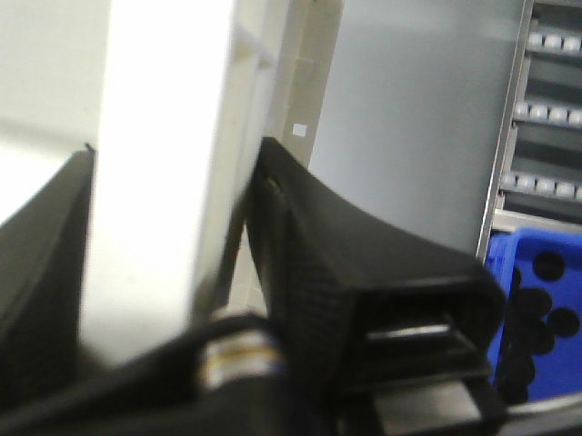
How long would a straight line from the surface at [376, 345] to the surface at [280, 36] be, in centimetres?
8.5 cm

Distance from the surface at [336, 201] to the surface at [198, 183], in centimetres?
3.1 cm

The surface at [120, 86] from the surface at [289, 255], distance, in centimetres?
4.1 cm

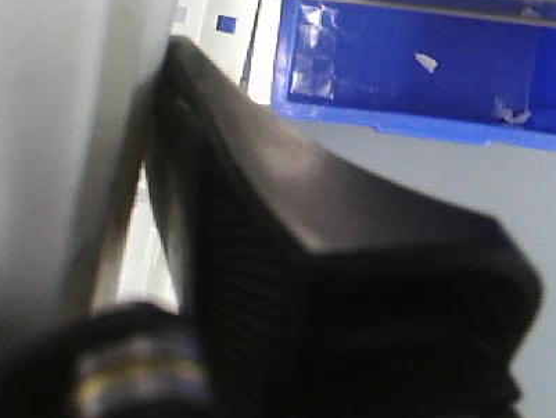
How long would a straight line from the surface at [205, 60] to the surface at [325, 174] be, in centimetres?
4.2 cm

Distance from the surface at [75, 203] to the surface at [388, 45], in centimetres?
80.8 cm

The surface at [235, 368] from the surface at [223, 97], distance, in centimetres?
3.9 cm

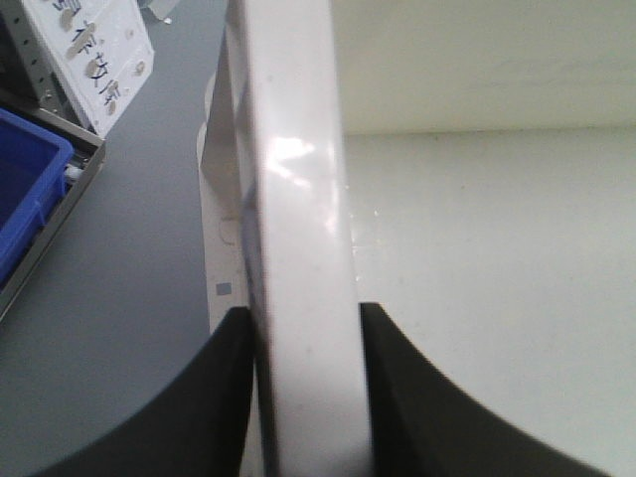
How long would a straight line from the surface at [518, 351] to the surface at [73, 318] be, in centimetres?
93.4 cm

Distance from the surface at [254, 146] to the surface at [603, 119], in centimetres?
34.9 cm

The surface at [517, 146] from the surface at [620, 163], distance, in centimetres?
7.8 cm

